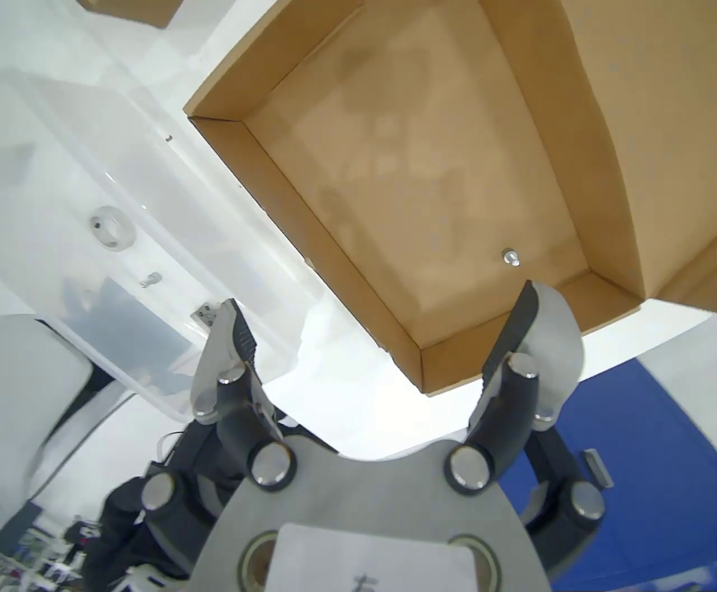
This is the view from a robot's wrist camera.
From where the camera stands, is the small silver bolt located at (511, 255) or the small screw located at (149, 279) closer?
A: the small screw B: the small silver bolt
B
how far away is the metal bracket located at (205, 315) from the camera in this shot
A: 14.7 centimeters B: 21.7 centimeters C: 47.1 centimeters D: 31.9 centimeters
D
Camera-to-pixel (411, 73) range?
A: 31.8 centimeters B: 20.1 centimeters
B
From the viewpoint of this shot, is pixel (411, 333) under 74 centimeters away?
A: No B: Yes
B
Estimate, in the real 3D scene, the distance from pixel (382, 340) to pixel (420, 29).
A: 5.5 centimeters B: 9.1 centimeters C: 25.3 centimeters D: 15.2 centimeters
C
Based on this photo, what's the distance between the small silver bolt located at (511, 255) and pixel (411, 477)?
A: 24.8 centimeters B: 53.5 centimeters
A
